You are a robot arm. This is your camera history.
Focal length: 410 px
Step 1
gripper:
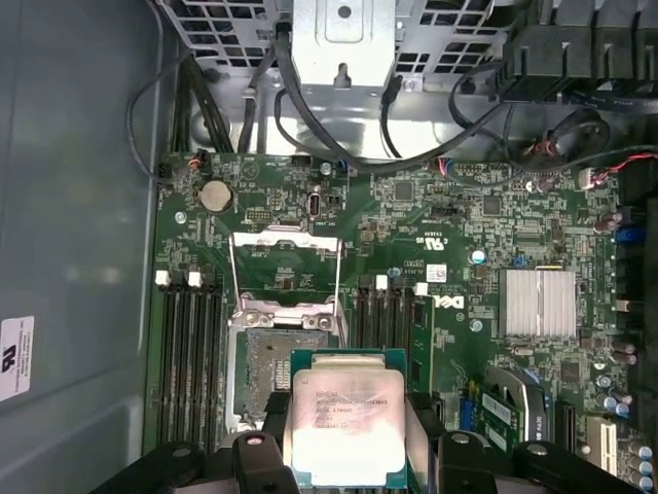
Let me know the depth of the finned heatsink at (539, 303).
25.3cm
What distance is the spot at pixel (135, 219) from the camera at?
24.5cm
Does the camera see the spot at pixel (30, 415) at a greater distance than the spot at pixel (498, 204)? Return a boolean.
false
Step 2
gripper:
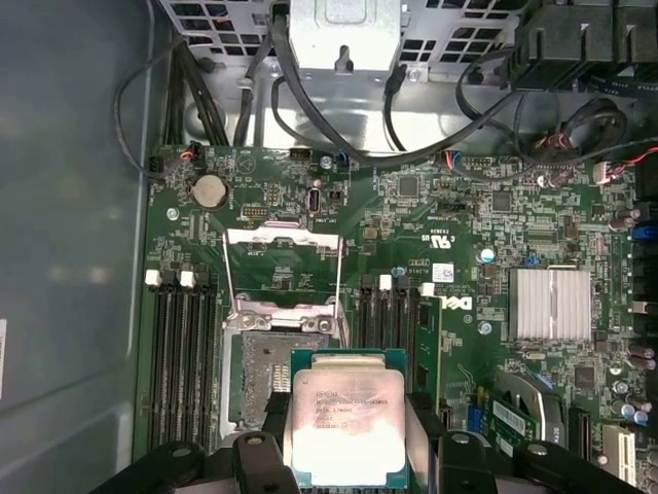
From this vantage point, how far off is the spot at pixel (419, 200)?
25.3cm
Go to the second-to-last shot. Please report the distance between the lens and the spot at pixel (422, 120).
28.4cm
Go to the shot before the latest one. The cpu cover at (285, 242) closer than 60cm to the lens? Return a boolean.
true
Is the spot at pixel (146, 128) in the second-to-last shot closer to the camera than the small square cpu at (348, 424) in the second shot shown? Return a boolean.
false
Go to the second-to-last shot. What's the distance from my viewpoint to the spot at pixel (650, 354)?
24.1cm
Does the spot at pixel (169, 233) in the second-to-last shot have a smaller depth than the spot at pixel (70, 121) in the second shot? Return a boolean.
false
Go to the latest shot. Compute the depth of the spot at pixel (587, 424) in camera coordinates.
23.7cm
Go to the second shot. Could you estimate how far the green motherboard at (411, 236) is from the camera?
25.1cm
